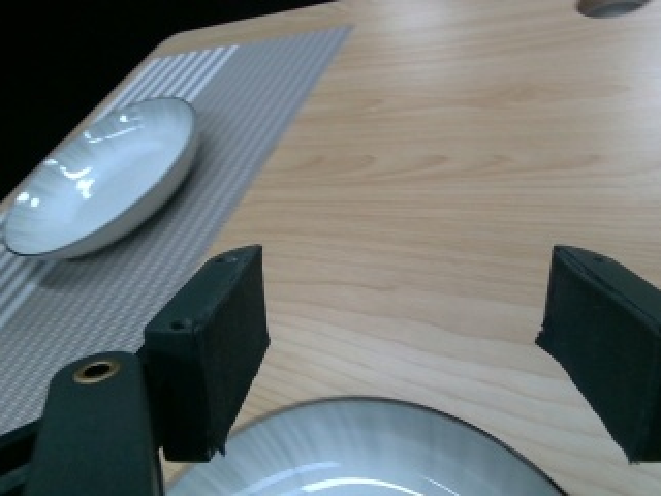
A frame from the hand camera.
> Please report the distance between the lens and pixel (110, 118). Roughly is fine.
44 cm
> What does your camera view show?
It shows two pale, dark-rimmed dishes on and around a light wooden table, with the dark jaws of my gripper in the foreground.
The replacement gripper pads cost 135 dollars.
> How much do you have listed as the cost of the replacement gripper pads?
135 dollars
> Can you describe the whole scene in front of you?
A light wood-grain table fills most of the view, with a grey and white striped placemat on the left holding a shallow pale dish with a dark rim. A similar dish is partly visible at the bottom edge, between the two dark jaws of my gripper. The area beyond the table at the top left is black, and part of a round opening or object shows at the top right.
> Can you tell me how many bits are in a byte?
Eight bits
> quick check: the white dark-rimmed plate at (104, 174) or pixel (271, 453) closer to cam?
pixel (271, 453)
> Say the depth of pixel (135, 377). Roughly is fine.
7 cm
> Which is the more faraway one, pixel (360, 323) or pixel (118, 327)?
pixel (118, 327)
